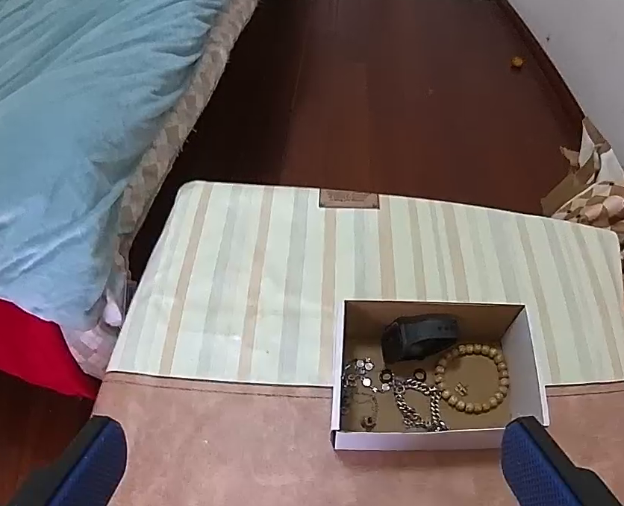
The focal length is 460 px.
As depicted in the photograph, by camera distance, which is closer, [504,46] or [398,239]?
[398,239]

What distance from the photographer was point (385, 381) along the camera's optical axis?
1.387 feet

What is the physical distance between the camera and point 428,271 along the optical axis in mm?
501

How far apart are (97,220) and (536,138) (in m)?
1.360

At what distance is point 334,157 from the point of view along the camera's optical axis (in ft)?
4.234

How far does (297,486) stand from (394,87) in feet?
4.664

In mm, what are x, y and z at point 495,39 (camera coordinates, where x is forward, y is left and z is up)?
(1788, -821, 977)

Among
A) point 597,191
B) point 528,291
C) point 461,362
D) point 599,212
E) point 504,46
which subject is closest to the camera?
point 461,362

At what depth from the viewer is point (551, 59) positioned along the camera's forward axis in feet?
5.032

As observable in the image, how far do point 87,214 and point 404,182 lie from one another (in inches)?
36.25

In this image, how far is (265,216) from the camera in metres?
0.557

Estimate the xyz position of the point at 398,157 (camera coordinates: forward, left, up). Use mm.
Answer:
(1285, -247, 276)

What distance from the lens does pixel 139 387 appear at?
0.425 metres

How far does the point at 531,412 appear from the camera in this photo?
0.351 m

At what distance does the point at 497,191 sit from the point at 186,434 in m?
1.087

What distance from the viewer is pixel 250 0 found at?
1096 millimetres

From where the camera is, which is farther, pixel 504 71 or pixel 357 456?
pixel 504 71

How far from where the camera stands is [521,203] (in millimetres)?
1180

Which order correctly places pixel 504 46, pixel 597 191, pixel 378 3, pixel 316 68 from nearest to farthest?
pixel 597 191, pixel 316 68, pixel 504 46, pixel 378 3

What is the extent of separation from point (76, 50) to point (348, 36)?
1.388m

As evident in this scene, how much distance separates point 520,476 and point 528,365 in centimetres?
31.5

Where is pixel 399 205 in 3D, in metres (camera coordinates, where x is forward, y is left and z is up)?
(0.562, -0.109, 0.060)

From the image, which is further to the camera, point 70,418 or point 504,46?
point 504,46
